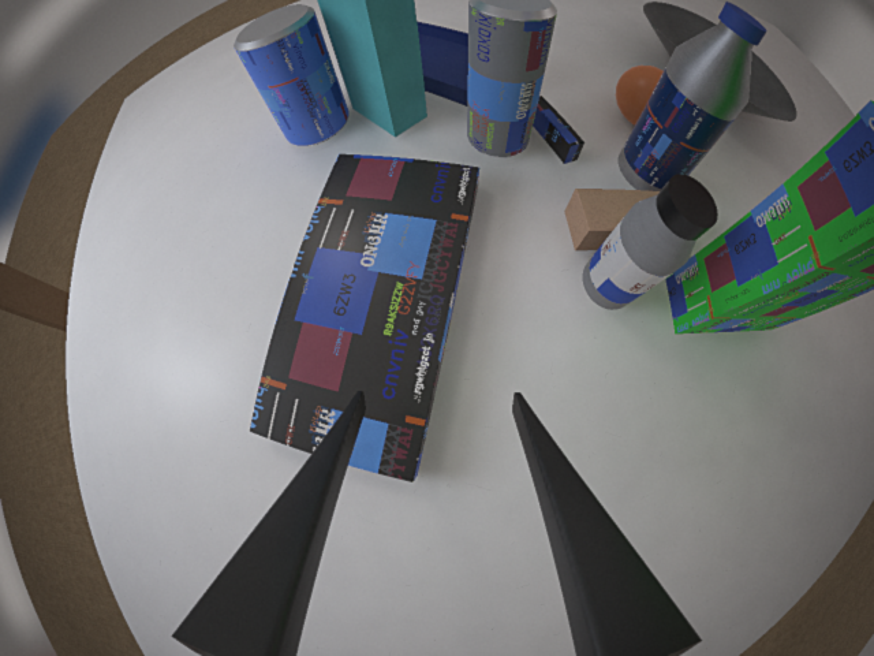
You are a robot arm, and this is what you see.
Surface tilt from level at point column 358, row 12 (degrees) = 90
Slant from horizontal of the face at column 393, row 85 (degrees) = 90
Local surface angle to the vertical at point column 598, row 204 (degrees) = 90
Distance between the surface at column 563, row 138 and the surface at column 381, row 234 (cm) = 16.4
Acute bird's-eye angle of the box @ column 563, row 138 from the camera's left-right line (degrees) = 66
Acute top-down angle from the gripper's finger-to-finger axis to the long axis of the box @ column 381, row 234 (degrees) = 78
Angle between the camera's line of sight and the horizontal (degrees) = 76
